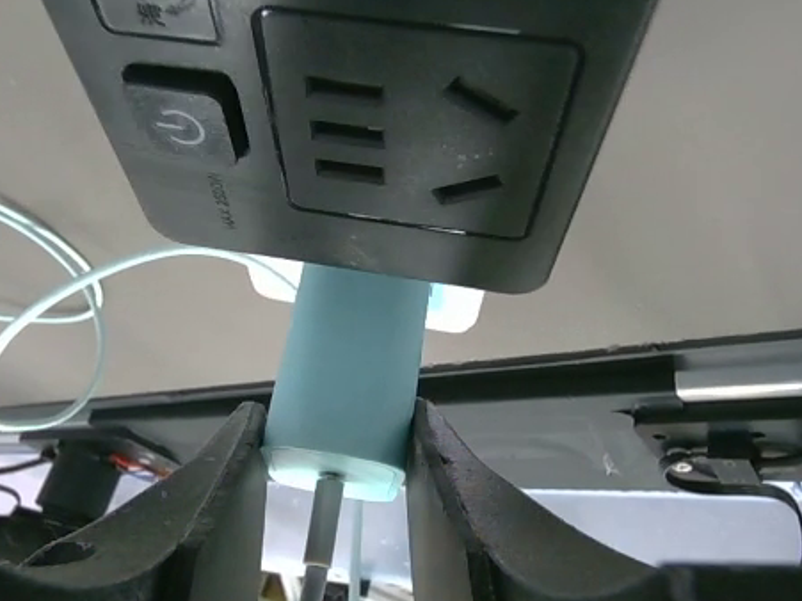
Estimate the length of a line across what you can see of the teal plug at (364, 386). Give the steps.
Real size ≈ 2.6 cm
Edge pixels: (277, 373), (415, 394)
Apparent size = √((415 − 277)² + (394 − 373)²) = 140 px
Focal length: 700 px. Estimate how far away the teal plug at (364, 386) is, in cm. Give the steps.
Distance = focal length × real size / apparent size = 700 × 2.6 / 140 = 13.0 cm
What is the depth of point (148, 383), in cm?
46.8
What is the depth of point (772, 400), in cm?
28.2
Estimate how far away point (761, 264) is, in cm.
21.7
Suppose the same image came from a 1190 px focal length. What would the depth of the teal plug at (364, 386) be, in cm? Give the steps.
Distance = focal length × real size / apparent size = 1190 × 2.6 / 140 = 22.1 cm
